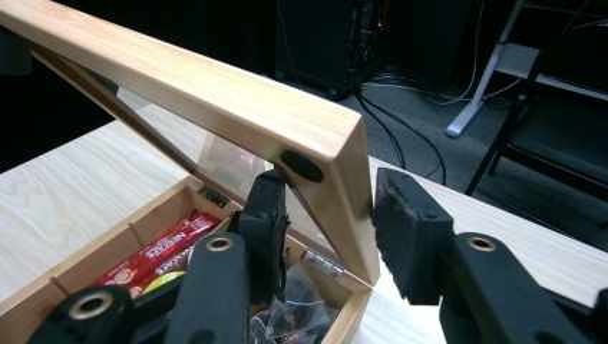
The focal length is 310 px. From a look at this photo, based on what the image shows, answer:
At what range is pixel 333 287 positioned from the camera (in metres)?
0.27

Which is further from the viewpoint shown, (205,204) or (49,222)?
(49,222)

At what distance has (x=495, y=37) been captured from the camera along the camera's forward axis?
165.4cm

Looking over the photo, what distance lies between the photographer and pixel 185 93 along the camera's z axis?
0.290 ft

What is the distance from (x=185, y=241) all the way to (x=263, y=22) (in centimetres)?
156.4

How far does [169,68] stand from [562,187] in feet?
5.78

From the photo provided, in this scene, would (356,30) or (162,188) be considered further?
(356,30)

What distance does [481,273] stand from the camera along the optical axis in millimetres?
60

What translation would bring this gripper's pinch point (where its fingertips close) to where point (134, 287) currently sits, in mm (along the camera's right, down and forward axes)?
(-157, 95, 159)

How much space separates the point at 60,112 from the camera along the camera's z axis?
3.407 feet

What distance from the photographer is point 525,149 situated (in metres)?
0.91

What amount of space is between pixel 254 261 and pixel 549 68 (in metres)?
0.99

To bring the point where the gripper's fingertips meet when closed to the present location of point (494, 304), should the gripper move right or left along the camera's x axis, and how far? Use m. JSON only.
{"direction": "right", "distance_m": 0.024}

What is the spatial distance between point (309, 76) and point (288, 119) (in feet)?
6.02

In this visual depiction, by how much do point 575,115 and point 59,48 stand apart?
133.2cm

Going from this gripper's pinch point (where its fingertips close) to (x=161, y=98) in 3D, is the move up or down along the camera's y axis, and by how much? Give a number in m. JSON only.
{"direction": "up", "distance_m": 0.033}

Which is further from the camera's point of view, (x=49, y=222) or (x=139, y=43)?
(x=49, y=222)

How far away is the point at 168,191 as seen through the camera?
331 mm

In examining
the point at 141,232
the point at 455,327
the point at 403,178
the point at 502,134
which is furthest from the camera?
the point at 502,134

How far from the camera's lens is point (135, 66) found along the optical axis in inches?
3.82

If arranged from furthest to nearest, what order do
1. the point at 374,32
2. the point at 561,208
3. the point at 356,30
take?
the point at 374,32 > the point at 356,30 > the point at 561,208

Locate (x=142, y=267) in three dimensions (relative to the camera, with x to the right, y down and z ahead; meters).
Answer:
(-0.147, 0.087, 0.283)

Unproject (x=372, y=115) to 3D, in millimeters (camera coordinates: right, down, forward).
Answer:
(390, -320, 1769)

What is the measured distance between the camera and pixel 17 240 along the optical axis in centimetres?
36.8

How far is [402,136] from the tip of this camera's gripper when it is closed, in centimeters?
160.3

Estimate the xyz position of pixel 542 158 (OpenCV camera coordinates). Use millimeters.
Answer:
(683, -38, 882)

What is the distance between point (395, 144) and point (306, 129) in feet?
5.19
